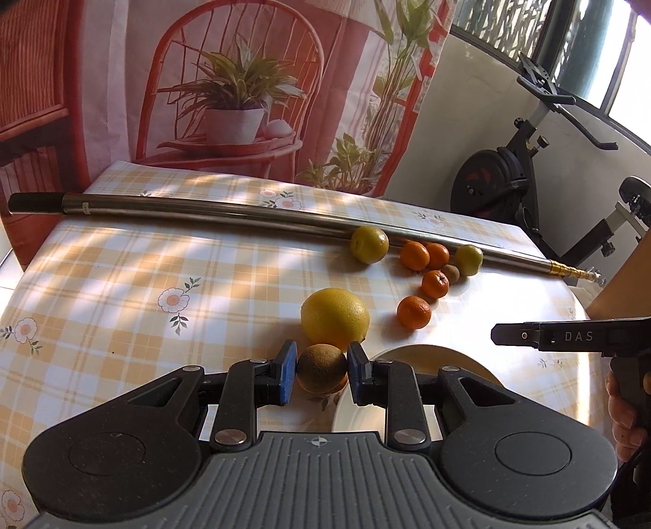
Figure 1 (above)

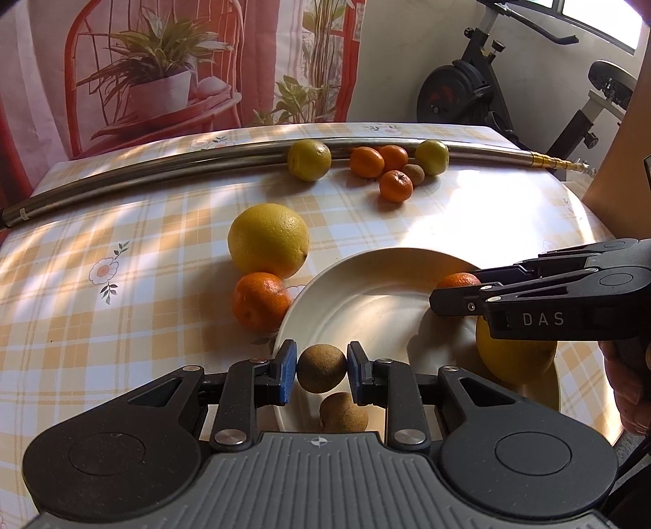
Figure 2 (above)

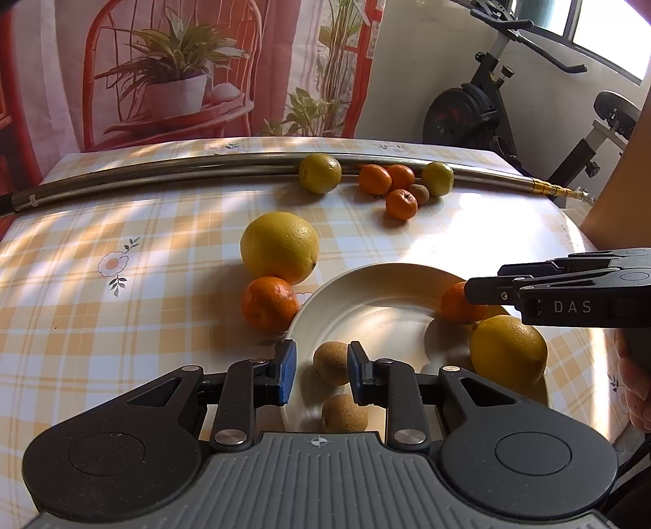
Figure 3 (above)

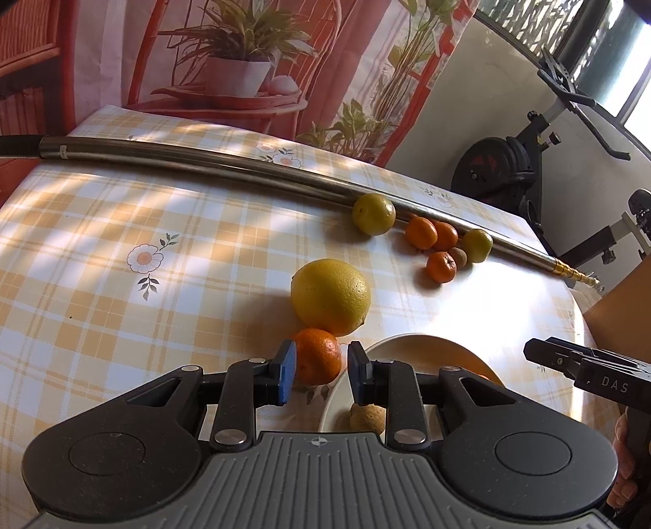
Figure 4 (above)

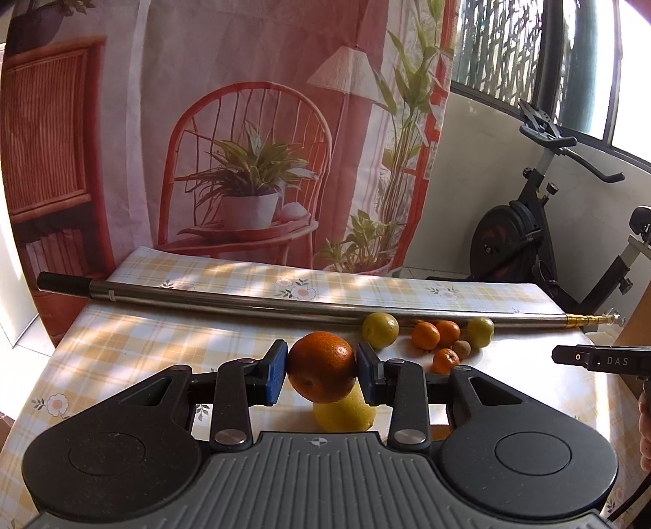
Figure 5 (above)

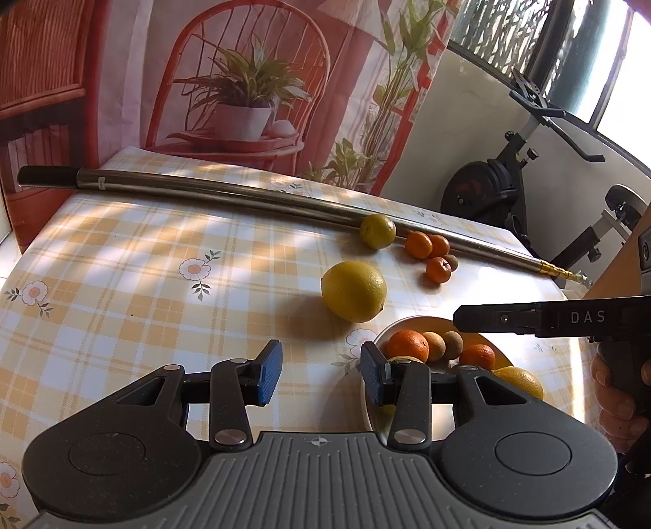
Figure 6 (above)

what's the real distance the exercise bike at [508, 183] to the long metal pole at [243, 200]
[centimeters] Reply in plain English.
121.7 centimeters

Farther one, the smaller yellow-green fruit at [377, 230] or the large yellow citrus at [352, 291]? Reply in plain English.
The smaller yellow-green fruit, I'd say.

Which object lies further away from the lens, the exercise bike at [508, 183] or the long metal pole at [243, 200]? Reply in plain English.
The more distant is the exercise bike.

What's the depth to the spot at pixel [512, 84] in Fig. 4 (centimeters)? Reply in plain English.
Around 108.1 centimeters.

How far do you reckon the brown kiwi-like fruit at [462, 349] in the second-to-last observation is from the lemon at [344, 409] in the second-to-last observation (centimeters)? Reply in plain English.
roughly 21.7 centimeters

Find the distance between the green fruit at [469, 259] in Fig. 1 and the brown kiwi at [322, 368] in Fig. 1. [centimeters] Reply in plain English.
Around 34.4 centimeters.

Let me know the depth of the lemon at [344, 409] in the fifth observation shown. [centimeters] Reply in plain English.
I'd estimate 24.8 centimeters.

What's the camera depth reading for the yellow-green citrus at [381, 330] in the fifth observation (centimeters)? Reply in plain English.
36.9 centimeters, roughly.

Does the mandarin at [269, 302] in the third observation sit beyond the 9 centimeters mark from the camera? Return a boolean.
true

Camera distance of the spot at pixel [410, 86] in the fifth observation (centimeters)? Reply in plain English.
I'd estimate 76.4 centimeters.

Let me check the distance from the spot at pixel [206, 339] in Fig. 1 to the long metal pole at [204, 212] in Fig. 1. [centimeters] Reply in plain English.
17.0 centimeters

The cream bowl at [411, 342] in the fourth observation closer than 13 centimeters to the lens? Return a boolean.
false

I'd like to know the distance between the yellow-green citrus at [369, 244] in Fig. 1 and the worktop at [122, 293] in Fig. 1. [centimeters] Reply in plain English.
27.9 centimeters

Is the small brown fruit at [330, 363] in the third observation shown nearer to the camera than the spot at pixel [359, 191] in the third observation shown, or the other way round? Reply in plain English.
Pretty sure it's the small brown fruit at [330, 363] in the third observation shown.

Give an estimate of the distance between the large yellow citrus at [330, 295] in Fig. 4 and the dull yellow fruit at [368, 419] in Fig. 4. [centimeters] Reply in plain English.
Somewhere around 8.6 centimeters.

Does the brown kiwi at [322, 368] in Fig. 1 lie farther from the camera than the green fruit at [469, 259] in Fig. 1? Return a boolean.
false

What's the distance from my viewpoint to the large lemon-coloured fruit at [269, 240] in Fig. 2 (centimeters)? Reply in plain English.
That's 19.6 centimeters.

